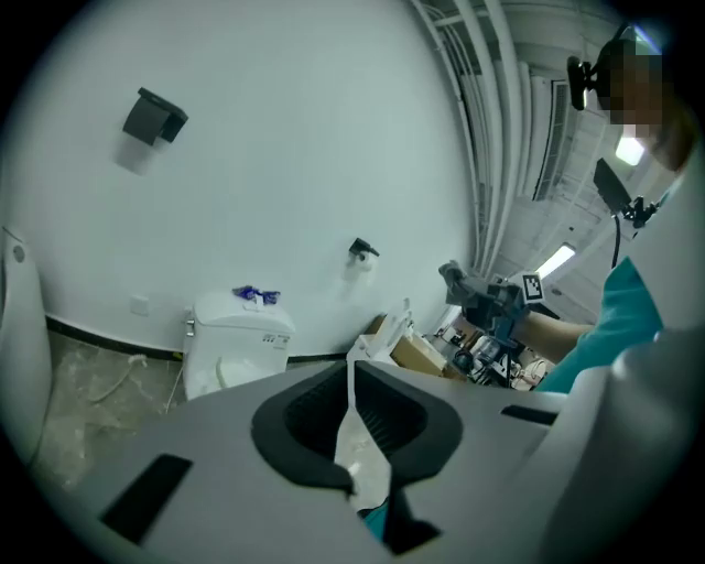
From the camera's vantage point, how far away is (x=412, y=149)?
877mm

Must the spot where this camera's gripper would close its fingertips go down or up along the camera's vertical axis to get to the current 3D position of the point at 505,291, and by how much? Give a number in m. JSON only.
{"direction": "up", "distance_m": 0.033}

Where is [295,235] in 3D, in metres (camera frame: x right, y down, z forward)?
(-0.272, -0.221, 0.755)

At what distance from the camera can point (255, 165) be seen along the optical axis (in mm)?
495

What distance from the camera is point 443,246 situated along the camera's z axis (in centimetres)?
190.8

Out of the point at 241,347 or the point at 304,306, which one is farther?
the point at 304,306

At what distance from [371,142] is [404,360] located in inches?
65.40

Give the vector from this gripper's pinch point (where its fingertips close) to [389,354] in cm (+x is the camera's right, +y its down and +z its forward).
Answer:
(33.2, 62.5, 134.4)

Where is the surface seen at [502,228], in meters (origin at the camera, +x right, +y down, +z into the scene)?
(2.093, -0.739, 1.800)

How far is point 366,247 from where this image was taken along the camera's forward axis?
0.979 metres

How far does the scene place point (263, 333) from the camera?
56.0cm

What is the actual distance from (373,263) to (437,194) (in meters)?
0.949

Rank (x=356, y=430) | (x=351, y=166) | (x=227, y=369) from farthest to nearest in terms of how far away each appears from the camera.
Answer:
(x=356, y=430)
(x=351, y=166)
(x=227, y=369)

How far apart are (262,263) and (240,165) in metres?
0.426

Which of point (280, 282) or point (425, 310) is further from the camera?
point (425, 310)

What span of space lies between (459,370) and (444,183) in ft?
13.456

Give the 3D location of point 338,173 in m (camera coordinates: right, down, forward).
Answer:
(-0.067, -0.517, 0.712)

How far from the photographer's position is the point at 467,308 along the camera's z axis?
1.080 feet

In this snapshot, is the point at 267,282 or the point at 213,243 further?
the point at 267,282

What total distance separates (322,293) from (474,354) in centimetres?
448.3

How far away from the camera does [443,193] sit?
133.8cm

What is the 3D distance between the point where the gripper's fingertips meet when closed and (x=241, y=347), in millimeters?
605

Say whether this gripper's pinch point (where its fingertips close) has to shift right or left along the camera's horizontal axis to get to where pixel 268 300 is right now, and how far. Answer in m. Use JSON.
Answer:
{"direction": "left", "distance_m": 0.336}

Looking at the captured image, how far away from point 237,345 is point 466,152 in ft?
7.547

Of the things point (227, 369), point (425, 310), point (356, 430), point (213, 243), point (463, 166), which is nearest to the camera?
point (227, 369)

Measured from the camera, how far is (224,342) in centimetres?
45.3

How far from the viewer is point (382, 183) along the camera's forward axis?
35.29 inches
